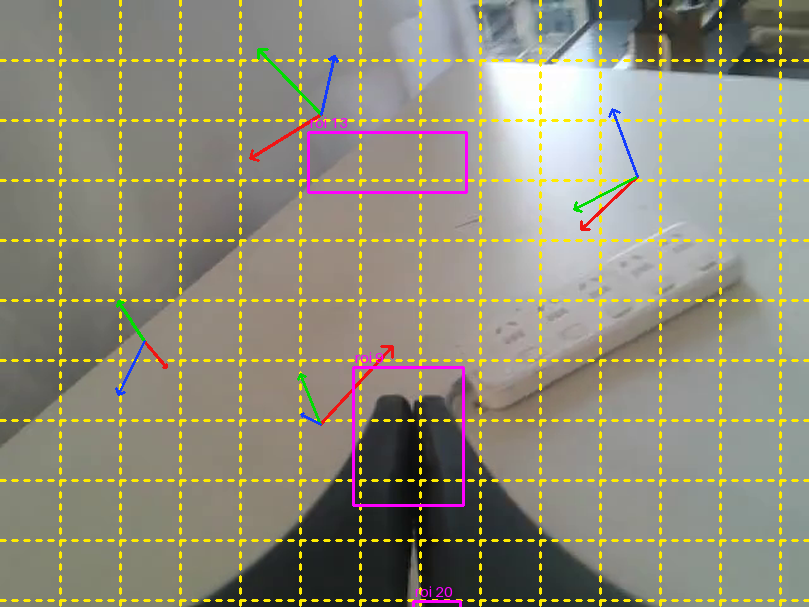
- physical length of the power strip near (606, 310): 0.23 meters.
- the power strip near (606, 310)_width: 0.06 meters.
